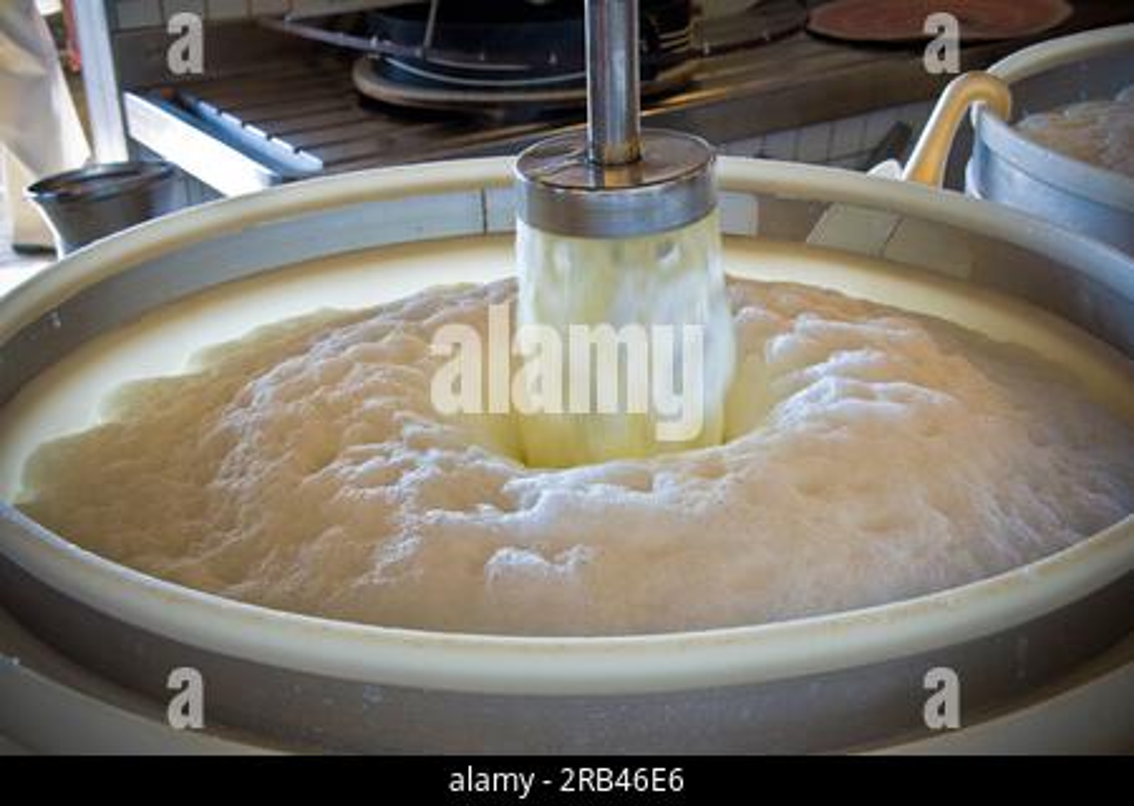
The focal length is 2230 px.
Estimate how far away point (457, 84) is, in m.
3.48
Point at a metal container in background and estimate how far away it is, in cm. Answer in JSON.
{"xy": [104, 200], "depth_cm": 305.2}
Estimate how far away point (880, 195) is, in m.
1.84
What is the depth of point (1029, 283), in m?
1.77
